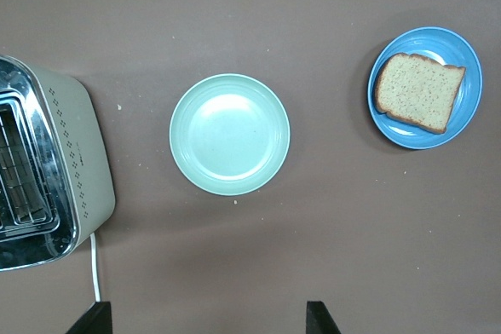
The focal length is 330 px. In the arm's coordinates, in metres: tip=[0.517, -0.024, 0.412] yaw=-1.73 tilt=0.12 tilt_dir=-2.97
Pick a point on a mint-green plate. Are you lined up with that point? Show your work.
Mint-green plate: at (228, 134)
Spot straight below the gripper: (215, 170)
Offset right in the picture ≈ 0.025 m
Offset up in the picture ≈ 0.062 m
Picture right, in the arm's axes = (cos(yaw), sin(yaw)) = (cos(-1.73), sin(-1.73)) = (-0.159, -0.987)
Picture up, in the arm's axes = (-sin(yaw), cos(yaw)) = (0.987, -0.159)
Move = offset right × picture right + offset up × picture up = 0.025 × (-0.159, -0.987) + 0.062 × (0.987, -0.159) = (0.057, -0.035) m
Target = tip + move = (0.517, -0.024) + (0.057, -0.035) = (0.574, -0.059) m
Distance to move = √(0.057² + (-0.035)²) = 0.067 m
Lined up (within 0.02 m)? 0.067 ≥ 0.02, so no
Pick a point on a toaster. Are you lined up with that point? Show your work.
Toaster: at (79, 171)
Spot straight below the gripper: (215, 170)
Offset right in the picture ≈ -0.175 m
Offset up in the picture ≈ 0.026 m
Picture right, in the arm's axes = (cos(yaw), sin(yaw)) = (cos(-1.73), sin(-1.73)) = (-0.159, -0.987)
Picture up, in the arm's axes = (-sin(yaw), cos(yaw)) = (0.987, -0.159)
Move = offset right × picture right + offset up × picture up = -0.175 × (-0.159, -0.987) + 0.026 × (0.987, -0.159) = (0.053, 0.169) m
Target = tip + move = (0.517, -0.024) + (0.053, 0.169) = (0.570, 0.145) m
Distance to move = √(0.053² + 0.169²) = 0.177 m
Lined up (within 0.02 m)? 0.177 ≥ 0.02, so no
